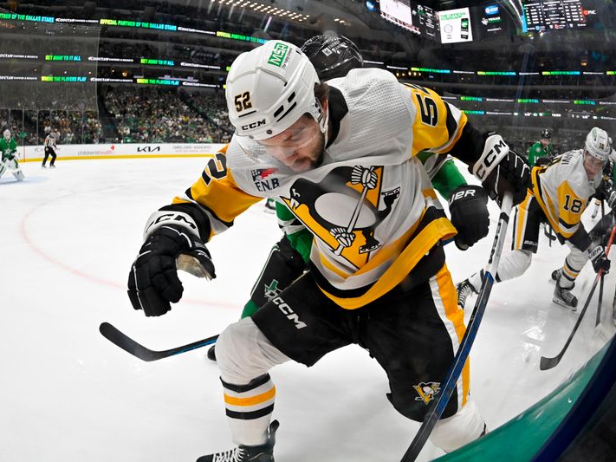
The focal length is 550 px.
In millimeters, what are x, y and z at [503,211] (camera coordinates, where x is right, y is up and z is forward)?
(491, 50, 1362)

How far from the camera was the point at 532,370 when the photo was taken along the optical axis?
725mm

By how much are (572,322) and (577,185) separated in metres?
0.16

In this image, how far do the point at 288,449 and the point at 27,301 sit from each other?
6.41 feet

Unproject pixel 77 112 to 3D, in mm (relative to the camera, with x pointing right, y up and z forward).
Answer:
(-5782, 2980, 13774)

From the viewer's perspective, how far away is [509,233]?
1227 millimetres

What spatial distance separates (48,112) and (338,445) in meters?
13.3

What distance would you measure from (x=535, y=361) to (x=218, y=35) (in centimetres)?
634

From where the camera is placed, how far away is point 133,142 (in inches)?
580

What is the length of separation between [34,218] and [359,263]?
197 inches

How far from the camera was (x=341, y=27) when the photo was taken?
1.88 m

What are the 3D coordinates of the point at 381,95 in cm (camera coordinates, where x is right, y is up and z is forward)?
(17, 31, 125)

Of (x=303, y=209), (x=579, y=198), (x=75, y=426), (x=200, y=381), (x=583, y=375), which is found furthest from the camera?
(x=200, y=381)

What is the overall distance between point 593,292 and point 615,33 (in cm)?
27

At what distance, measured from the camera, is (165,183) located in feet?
28.8

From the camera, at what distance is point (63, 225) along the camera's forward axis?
510cm

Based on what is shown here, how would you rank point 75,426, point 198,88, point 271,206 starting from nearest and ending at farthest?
point 75,426 < point 271,206 < point 198,88

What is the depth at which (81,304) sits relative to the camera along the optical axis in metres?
2.93

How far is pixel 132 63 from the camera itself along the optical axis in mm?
16957

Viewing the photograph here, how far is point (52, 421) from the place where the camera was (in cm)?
177

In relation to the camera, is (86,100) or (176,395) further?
(86,100)

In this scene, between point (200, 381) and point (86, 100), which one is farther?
point (86, 100)

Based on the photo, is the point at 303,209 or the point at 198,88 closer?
the point at 303,209
